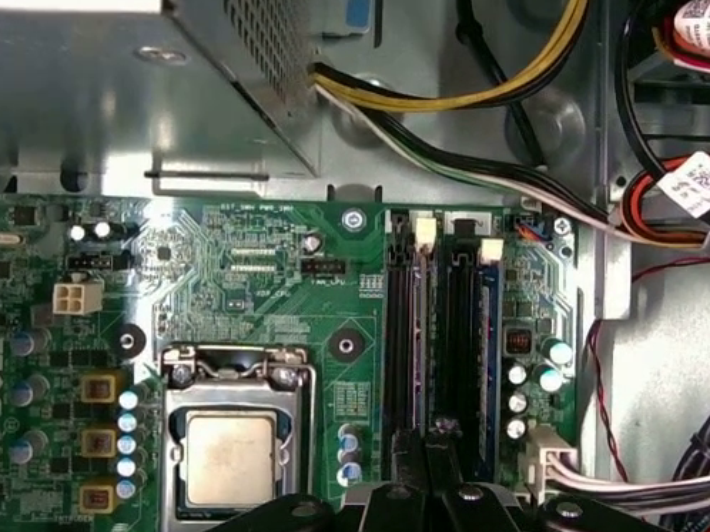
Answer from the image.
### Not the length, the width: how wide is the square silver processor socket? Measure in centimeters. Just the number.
3.0

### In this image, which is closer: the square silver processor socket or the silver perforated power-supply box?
silver perforated power-supply box

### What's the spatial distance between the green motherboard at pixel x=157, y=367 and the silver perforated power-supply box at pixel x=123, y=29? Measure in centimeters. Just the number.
15.8

